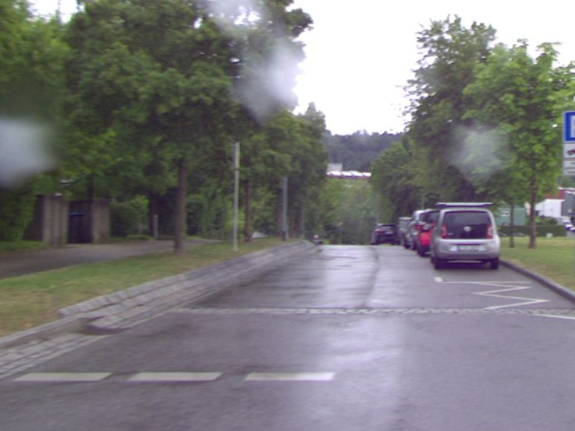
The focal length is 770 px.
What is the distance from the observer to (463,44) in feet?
110

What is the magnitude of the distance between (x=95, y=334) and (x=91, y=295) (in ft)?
5.92

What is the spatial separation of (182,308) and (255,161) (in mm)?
13562

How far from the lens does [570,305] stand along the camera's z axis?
1069 cm

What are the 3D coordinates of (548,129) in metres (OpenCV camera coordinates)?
(8.41, -2.67, 23.99)

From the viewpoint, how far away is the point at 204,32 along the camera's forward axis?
15.8 meters

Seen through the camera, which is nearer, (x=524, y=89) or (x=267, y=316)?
(x=267, y=316)

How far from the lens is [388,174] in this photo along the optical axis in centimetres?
6308

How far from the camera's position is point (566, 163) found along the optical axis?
1480cm

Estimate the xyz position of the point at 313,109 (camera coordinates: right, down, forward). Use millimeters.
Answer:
(1237, -4667, 35422)

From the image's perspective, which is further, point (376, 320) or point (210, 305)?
point (210, 305)

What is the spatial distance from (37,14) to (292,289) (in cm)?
929

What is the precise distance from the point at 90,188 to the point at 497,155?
15.6 meters

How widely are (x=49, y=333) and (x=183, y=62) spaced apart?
32.7 feet

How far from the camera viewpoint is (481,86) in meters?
26.4

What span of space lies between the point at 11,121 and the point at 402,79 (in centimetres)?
2131

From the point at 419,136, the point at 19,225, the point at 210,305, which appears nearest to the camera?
the point at 210,305

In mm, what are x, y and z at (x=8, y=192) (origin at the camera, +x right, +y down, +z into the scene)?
(-7722, -636, 23157)

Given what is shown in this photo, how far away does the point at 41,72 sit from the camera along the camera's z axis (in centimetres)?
1868

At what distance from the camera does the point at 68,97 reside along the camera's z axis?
613 inches

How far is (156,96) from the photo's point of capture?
14884 mm

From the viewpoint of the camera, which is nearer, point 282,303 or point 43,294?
point 43,294

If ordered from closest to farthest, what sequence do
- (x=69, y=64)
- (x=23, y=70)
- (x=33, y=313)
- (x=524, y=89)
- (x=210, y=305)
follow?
(x=33, y=313) < (x=210, y=305) < (x=69, y=64) < (x=23, y=70) < (x=524, y=89)
